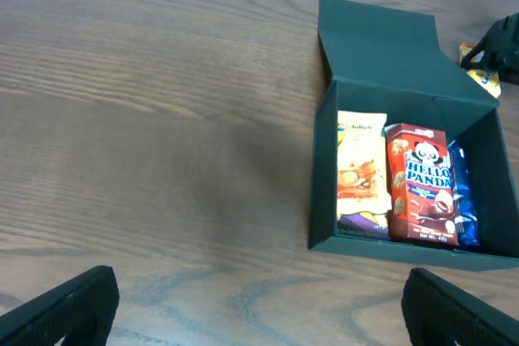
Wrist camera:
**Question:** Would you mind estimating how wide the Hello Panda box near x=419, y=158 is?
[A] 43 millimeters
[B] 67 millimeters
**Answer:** B

